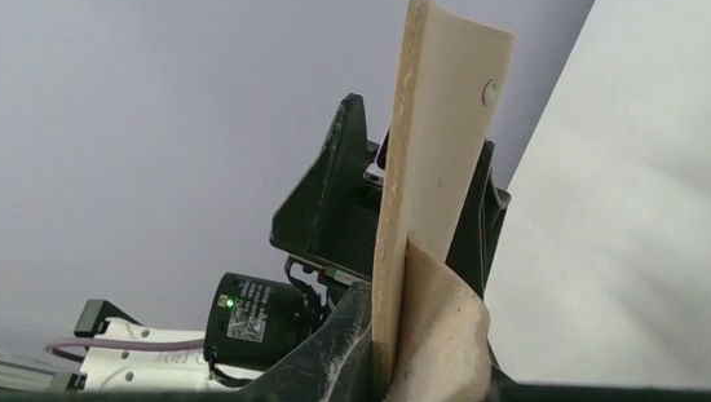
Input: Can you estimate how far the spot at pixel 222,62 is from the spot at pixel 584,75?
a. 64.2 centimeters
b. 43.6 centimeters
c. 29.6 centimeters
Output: b.
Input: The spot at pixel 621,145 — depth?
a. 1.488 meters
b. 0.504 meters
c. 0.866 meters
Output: b.
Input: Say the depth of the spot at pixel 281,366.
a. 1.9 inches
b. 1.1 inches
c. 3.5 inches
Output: c.
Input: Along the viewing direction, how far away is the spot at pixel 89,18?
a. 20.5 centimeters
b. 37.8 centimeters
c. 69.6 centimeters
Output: c.
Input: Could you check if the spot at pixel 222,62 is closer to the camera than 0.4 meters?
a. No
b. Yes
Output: a.
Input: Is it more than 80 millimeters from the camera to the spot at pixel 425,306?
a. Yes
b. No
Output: a.
